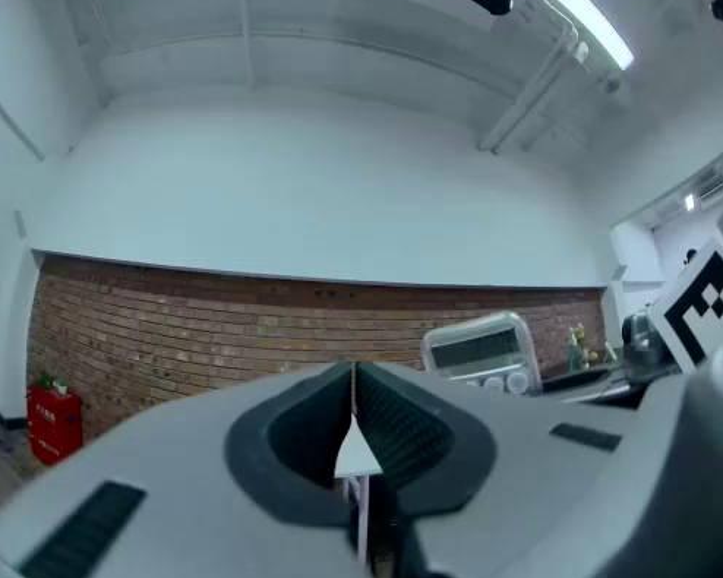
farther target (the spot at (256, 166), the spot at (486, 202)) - The spot at (486, 202)
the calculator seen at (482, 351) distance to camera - 16.8 centimeters
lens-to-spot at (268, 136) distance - 118.4 centimeters
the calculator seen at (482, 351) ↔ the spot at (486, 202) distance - 173.4 centimeters
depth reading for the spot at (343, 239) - 115.5 centimeters
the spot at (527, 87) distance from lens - 104.6 centimeters
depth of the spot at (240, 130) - 114.7 centimeters
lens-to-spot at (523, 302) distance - 154.0 centimeters
